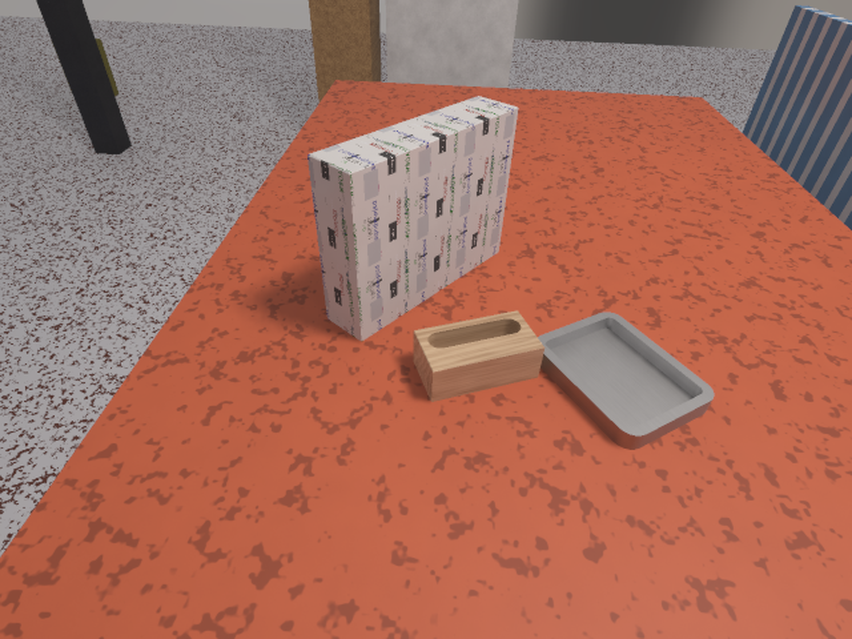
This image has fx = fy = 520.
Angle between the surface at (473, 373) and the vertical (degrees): 0°
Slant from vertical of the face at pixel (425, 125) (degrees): 90°
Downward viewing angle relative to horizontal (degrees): 40°
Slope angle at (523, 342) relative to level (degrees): 0°
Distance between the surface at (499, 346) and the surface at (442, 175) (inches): 5 inches
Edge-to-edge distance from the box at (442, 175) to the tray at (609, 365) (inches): 4 inches
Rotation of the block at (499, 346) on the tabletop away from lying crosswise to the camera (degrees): 18°
